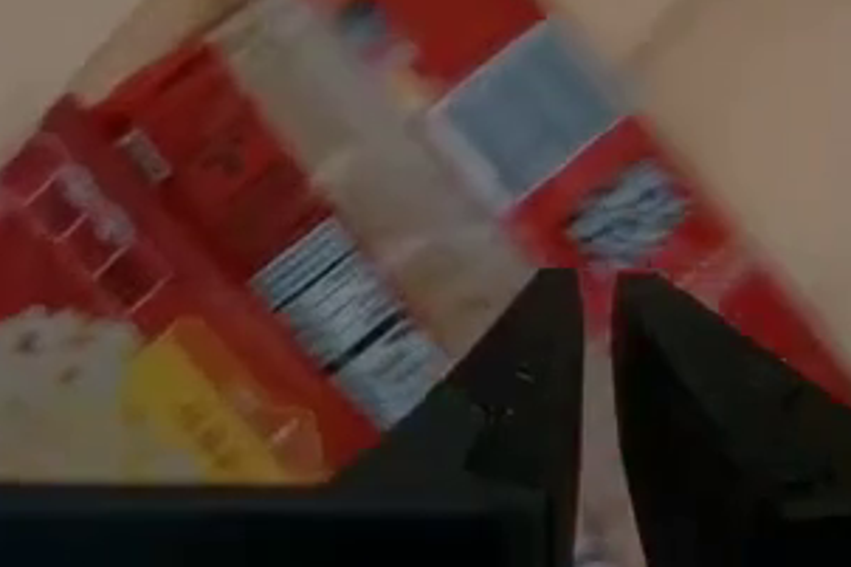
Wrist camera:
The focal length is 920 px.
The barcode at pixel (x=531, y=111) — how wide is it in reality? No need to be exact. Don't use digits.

Forty millimetres.

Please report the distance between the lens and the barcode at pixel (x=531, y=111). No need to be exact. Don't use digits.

Two hundred twenty-four millimetres.

